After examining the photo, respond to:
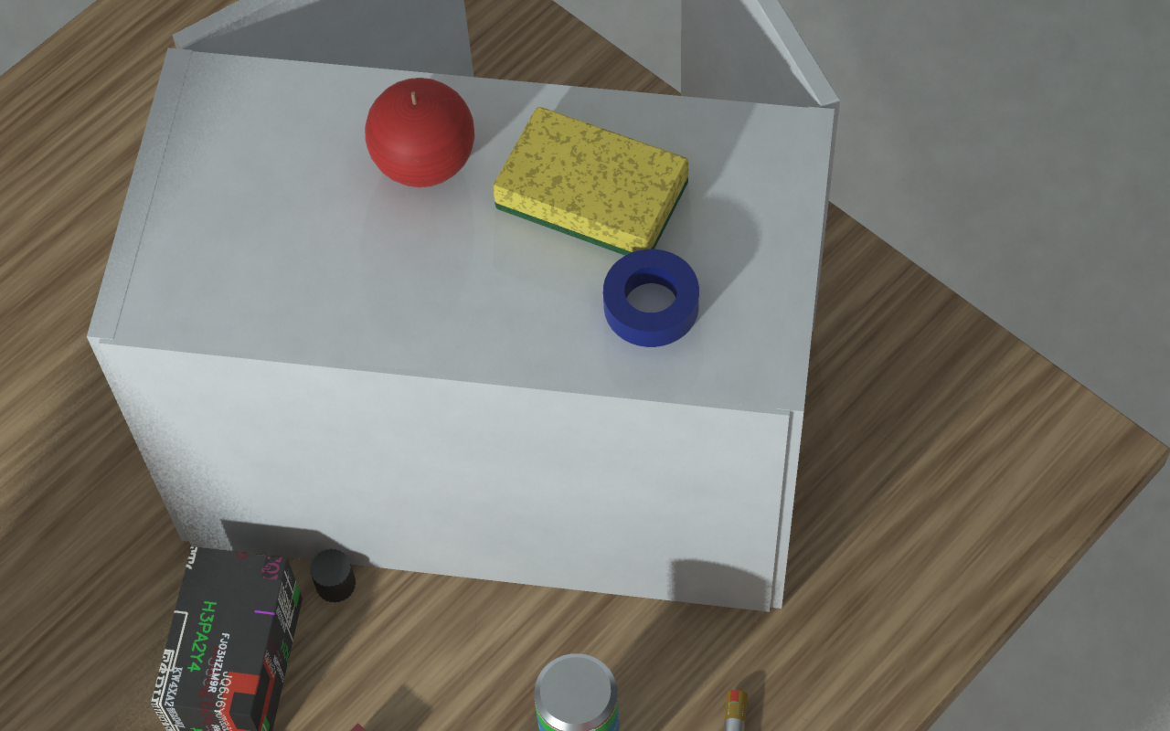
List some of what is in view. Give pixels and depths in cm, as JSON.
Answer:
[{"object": "sponge", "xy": [590, 183], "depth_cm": 136.5}, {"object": "cap", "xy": [333, 576], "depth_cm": 156.4}]

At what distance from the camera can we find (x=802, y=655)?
1555 mm

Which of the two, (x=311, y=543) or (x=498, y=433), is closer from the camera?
(x=498, y=433)

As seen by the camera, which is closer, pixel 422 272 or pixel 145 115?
pixel 422 272

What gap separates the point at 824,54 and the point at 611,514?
4.037 ft

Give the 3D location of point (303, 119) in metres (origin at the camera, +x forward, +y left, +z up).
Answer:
(1.426, 0.181, 0.158)

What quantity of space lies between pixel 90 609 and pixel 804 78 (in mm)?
634

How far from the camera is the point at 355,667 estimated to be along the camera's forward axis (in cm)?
156.2

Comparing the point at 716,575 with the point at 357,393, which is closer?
the point at 357,393

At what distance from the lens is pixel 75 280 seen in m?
1.726

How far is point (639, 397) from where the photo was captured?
131.9 centimetres

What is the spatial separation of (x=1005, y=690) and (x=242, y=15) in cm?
111.5

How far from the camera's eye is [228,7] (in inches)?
57.94

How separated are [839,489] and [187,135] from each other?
1.762 ft

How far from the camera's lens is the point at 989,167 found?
8.176 ft

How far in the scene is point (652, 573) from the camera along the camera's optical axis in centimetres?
154.0

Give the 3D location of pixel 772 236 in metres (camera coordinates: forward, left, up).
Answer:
(1.371, -0.116, 0.080)

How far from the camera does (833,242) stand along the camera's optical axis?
5.639 ft
